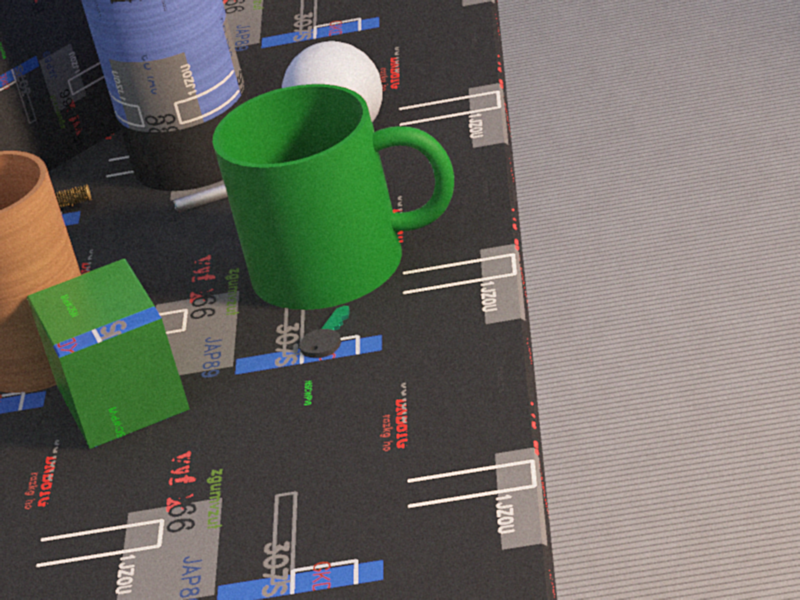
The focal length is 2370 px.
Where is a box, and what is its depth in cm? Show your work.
Location: (108, 353)
Edges: (80, 275), (139, 429)
Apparent size = √((139 − 80)² + (429 − 275)²) = 165 px
Actual size ≈ 8.5 cm
Depth = focal length × actual size ÷ apparent size = 2370 × 8.5 ÷ 165 = 122.1 cm
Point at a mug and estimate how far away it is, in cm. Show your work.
Location: (321, 200)
Edges: (234, 217), (448, 158)
Apparent size = √((448 − 234)² + (217 − 158)²) = 222 px
Actual size ≈ 11.5 cm
Depth = focal length × actual size ÷ apparent size = 2370 × 11.5 ÷ 222 = 122.8 cm
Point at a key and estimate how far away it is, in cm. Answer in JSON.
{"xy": [325, 336], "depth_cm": 120.6}
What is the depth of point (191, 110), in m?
1.335
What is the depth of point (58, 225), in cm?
119.9
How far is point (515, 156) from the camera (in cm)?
311.2
